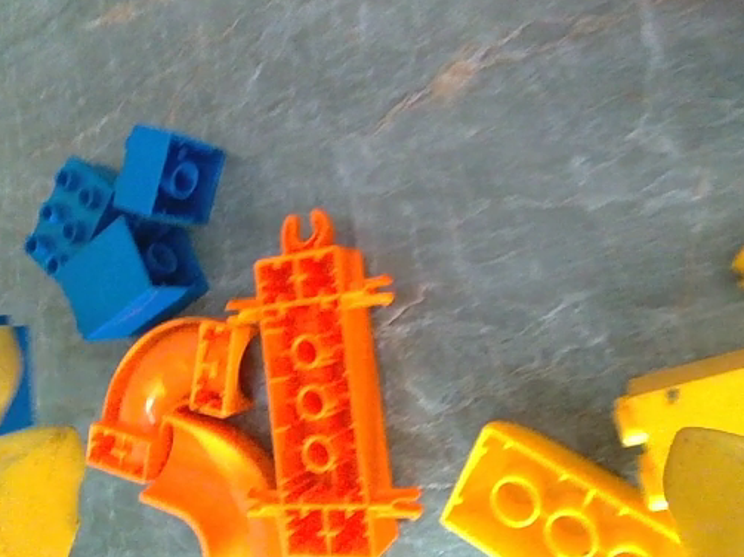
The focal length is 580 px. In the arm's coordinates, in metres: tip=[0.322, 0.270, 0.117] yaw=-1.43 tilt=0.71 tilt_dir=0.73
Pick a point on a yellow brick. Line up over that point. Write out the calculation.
Yellow brick: pixel (561, 523)
Going straight down, the gripper lands at: (510, 383)
Gap right in the picture ~ 0.016 m
Gap up in the picture ~ -0.035 m
Picture right, in the arm's axes = (cos(yaw), sin(yaw)) = (cos(-1.43), sin(-1.43)) = (0.140, -0.990)
Picture up, in the arm's axes = (-sin(yaw), cos(yaw)) = (0.990, 0.140)
Move = gap right * picture right + gap up * picture up = 0.016 * (0.140, -0.990) + (-0.035) * (0.990, 0.140) = (-0.032, -0.021) m
Target = tip + move = (0.322, 0.270) + (-0.032, -0.021) = (0.290, 0.249) m
Length of the move = sqrt((-0.032)**2 + (-0.021)**2) = 0.038 m
Already lined up (within 0.02 m)? 0.038 >= 0.02, so no
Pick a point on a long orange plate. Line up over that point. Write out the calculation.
Long orange plate: pixel (321, 399)
Going straight down, the gripper lands at: (510, 383)
Gap right in the picture ~ -0.060 m
Gap up in the picture ~ -0.007 m
Picture right, in the arm's axes = (cos(yaw), sin(yaw)) = (cos(-1.43), sin(-1.43)) = (0.140, -0.990)
Picture up, in the arm's axes = (-sin(yaw), cos(yaw)) = (0.990, 0.140)
Move = gap right * picture right + gap up * picture up = -0.060 * (0.140, -0.990) + (-0.007) * (0.990, 0.140) = (-0.015, 0.058) m
Target = tip + move = (0.322, 0.270) + (-0.015, 0.058) = (0.307, 0.328) m
Length of the move = sqrt((-0.015)**2 + 0.058**2) = 0.060 m
Already lined up (within 0.02 m)? 0.060 >= 0.02, so no
